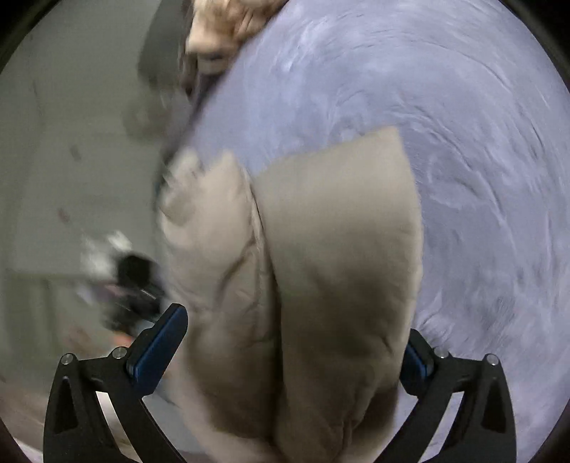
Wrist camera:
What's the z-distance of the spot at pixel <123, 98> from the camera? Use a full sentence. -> The distance between the lens and the spot at pixel <123, 98> is 123.7 centimeters.
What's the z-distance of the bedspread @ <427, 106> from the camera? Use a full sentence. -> The distance between the lens and the bedspread @ <427, 106> is 9.8 centimeters.
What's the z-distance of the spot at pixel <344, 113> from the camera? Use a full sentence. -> The distance between the lens and the spot at pixel <344, 113> is 15.7 centimeters.
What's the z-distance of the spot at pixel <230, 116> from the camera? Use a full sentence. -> The distance between the lens and the spot at pixel <230, 116> is 35.3 centimeters.
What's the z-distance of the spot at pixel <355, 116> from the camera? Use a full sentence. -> The distance between the lens and the spot at pixel <355, 116> is 14.9 centimeters.
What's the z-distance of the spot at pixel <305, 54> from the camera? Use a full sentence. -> The distance between the lens and the spot at pixel <305, 54> is 19.0 centimeters.
